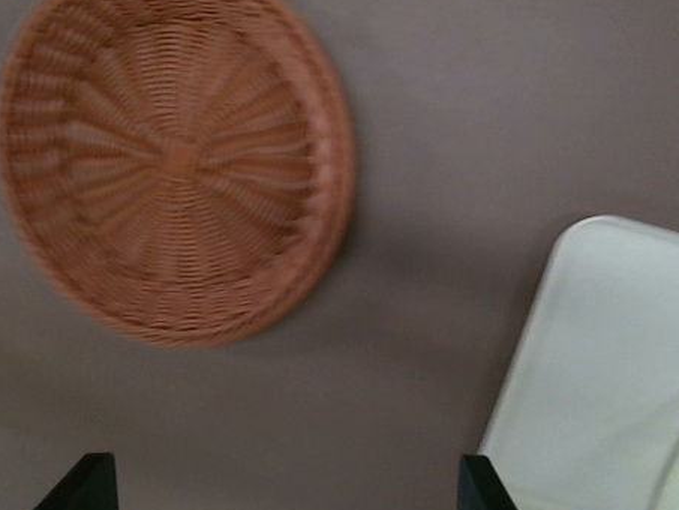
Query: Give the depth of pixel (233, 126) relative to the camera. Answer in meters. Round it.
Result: 0.46 m
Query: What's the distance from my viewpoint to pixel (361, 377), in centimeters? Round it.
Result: 50 cm
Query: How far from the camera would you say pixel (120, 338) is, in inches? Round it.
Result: 21 in
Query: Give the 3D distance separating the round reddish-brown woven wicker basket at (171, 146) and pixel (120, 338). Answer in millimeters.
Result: 190 mm
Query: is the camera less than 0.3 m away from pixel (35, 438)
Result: No
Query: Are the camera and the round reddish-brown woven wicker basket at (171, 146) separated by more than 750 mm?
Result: No
